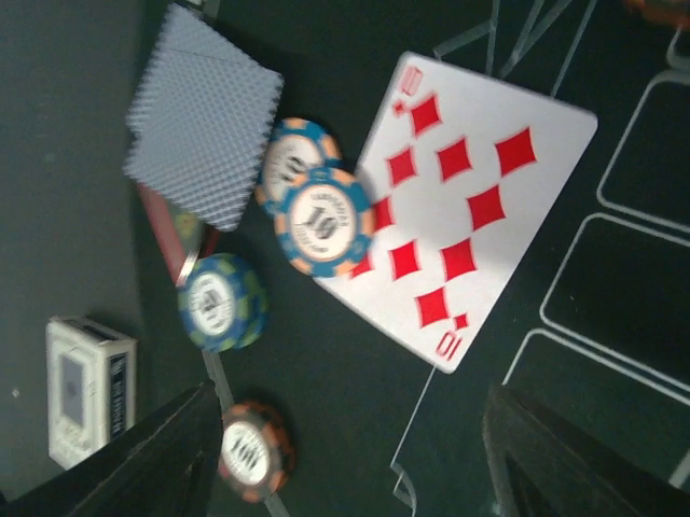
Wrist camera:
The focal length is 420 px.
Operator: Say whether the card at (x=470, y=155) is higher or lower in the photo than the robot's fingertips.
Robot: The card at (x=470, y=155) is higher in the photo.
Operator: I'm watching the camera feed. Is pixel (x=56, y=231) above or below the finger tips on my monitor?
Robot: In the photo, pixel (x=56, y=231) is above the finger tips.
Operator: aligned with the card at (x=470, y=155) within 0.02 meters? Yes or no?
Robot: No.
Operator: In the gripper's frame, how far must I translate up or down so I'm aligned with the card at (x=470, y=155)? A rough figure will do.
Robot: Go 0.04 meters up.
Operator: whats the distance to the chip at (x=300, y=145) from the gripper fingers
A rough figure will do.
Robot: 0.10 meters away.
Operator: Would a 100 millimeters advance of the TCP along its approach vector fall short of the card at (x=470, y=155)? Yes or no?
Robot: No.
